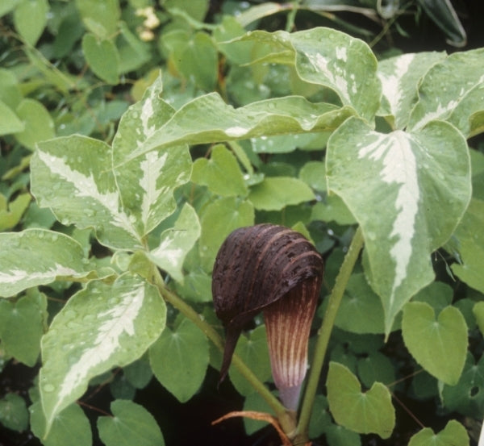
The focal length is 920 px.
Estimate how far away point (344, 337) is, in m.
0.650
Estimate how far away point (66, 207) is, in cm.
52.7
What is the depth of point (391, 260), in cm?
41.8
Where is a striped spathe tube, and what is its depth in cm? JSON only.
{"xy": [272, 292], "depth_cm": 49.7}
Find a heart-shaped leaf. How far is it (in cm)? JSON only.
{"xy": [400, 200], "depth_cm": 43.1}
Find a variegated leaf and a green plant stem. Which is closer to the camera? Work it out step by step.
Variegated leaf: pixel (240, 122), depth ≈ 47.6 cm
Green plant stem: pixel (327, 334), depth ≈ 54.8 cm
Depths: 47.6 < 54.8
Closer: variegated leaf
